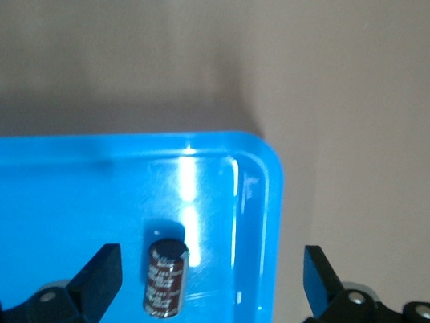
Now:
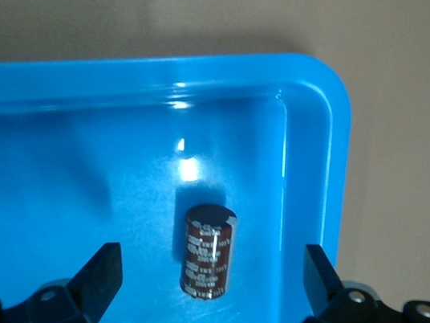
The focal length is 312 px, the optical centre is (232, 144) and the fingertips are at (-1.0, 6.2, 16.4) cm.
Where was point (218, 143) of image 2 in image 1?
[180, 191]
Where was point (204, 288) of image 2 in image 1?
[160, 308]
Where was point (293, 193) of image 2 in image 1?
[241, 234]
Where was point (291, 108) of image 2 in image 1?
[241, 167]
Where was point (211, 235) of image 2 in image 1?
[166, 266]
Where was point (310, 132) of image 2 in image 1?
[254, 189]
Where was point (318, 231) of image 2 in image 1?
[258, 270]
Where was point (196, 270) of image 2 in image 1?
[153, 293]
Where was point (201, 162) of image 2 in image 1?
[165, 206]
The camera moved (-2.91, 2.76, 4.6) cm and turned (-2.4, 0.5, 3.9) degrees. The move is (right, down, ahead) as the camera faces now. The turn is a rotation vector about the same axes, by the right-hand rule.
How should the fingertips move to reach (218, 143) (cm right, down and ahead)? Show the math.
Match in image 1: (180, 191)
Lens distortion: small
Corrected for the turn = (180, 191) rotated by (2.4, -0.5, -3.9) degrees = (180, 181)
Shift in x = 180 - 218 = -38 px
Pixels from centre = 180 - 232 = -52 px
Depth = (focal length * move right - pixels from centre * move ahead) / shift = (312 * (-2.91) - (-52) * 4.6) / (-38) = (-907.92 - (-239.2)) / (-38) = -668.72 / (-38) = 17.6 cm
Right of the camera = (x - centre x) * depth / focal length = (218 - 232) * 17.6 / 312 = -0.8 cm
Down from the camera = (y - centre y) * depth / focal length = (143 - 144) * 17.6 / 312 = -0.1 cm
Offset = (right, down, depth) - fingertips = (-0.8, -0.1, 17.6) - (-1.0, 6.2, 16.4) = (0.2, -6.3, 1.2) cm
Between the fingers? no
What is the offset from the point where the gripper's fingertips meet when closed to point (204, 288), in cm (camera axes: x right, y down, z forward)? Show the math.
Match in image 1: (160, 308)
Lens distortion: small
Corrected for the turn = (160, 308) rotated by (2.4, -0.5, -3.9) degrees = (169, 296)
Shift in x = 169 - 204 = -35 px
Pixels from centre = 169 - 232 = -63 px
Depth = (focal length * move right - pixels from centre * move ahead) / shift = (312 * (-2.91) - (-63) * 4.6) / (-35) = (-907.92 - (-289.8)) / (-35) = -618.12 / (-35) = 17.7 cm
Right of the camera = (x - centre x) * depth / focal length = (204 - 232) * 17.7 / 312 = -1.6 cm
Down from the camera = (y - centre y) * depth / focal length = (288 - 144) * 17.7 / 312 = 8.2 cm
Offset = (right, down, depth) - fingertips = (-1.6, 8.2, 17.7) - (-1.0, 6.2, 16.4) = (-0.6, 2.0, 1.3) cm
Between the fingers? no
